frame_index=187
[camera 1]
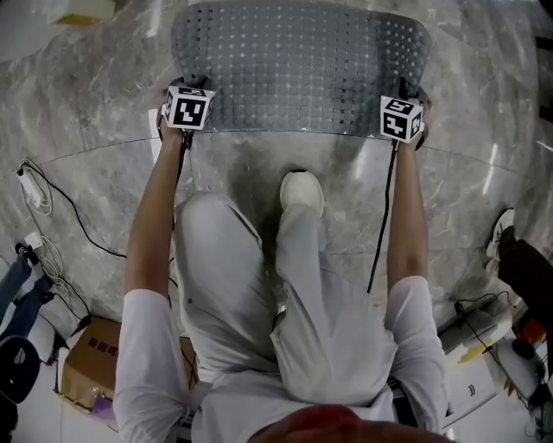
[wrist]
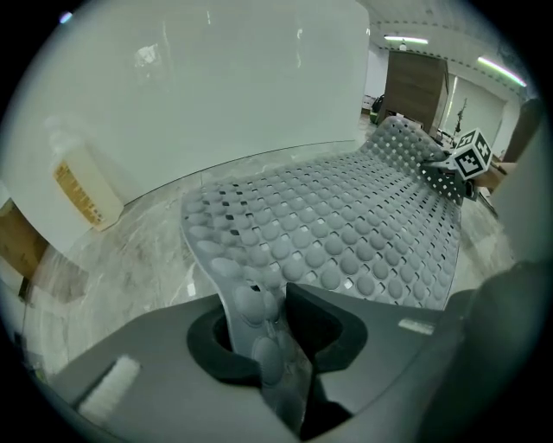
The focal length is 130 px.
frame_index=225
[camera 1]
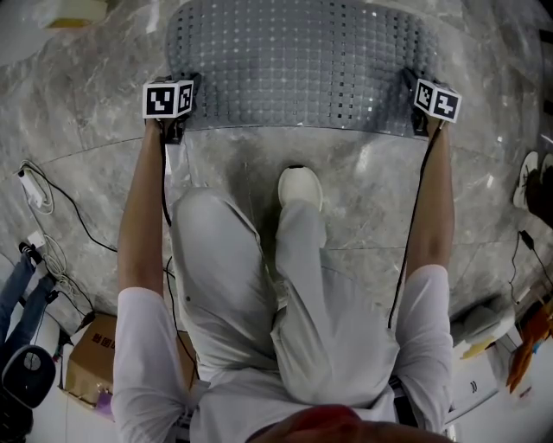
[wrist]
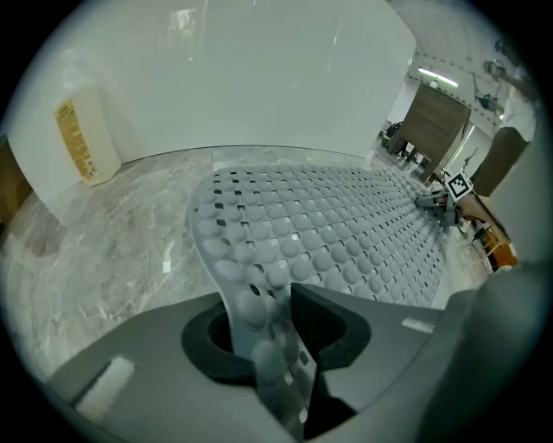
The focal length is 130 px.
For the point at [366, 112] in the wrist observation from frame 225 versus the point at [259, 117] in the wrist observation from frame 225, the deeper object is the point at [366, 112] in the wrist observation from frame 225.
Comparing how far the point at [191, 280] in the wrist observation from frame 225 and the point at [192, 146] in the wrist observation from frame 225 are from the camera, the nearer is the point at [191, 280] in the wrist observation from frame 225.
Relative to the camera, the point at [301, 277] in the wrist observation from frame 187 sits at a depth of 101 mm.
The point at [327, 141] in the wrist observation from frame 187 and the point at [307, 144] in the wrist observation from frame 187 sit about 91 mm from each other.
